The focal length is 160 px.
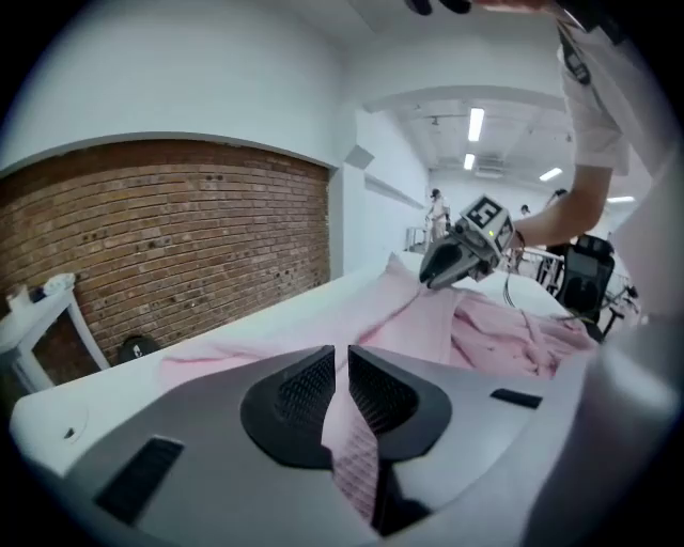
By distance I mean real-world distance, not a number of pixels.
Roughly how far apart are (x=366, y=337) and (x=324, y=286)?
0.592 ft

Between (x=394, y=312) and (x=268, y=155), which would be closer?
(x=394, y=312)

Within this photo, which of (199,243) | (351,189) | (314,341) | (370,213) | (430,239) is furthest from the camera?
(430,239)

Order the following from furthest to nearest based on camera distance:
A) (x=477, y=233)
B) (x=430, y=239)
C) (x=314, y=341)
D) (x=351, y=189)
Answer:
(x=430, y=239)
(x=351, y=189)
(x=477, y=233)
(x=314, y=341)

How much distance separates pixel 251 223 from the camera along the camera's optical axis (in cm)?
106.5

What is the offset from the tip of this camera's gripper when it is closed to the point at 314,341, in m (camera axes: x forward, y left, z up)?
(0.086, 0.044, -0.040)

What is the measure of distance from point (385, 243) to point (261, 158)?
264.3 cm

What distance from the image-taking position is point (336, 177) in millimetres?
1535

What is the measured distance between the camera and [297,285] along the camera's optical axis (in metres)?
1.547

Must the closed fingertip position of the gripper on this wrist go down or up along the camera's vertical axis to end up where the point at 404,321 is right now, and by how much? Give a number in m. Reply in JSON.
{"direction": "down", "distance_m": 0.027}

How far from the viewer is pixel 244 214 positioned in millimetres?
1003

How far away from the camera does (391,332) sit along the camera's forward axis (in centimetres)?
21.0

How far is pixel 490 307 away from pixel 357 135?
170.0 cm

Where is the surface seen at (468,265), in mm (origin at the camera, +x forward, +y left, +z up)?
(240, -221, 6)

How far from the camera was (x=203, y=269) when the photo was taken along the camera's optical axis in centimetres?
84.6

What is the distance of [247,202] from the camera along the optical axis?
1.001 meters

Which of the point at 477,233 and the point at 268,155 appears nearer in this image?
the point at 477,233

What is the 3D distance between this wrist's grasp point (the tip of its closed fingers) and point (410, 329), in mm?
142

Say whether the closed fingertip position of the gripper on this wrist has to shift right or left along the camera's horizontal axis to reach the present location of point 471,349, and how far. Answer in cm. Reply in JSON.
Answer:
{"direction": "right", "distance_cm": 15.6}

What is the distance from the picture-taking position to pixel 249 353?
168mm

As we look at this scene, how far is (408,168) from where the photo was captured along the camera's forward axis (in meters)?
3.298

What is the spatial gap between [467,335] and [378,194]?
2788 mm

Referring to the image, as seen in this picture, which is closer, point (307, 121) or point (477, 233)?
point (477, 233)

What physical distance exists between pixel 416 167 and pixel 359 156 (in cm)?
345.5

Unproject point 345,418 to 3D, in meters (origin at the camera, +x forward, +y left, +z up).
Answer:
(0.105, -0.003, -0.124)

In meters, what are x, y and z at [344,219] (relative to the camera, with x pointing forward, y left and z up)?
(1.631, -0.024, 0.514)

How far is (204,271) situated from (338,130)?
171.8 cm
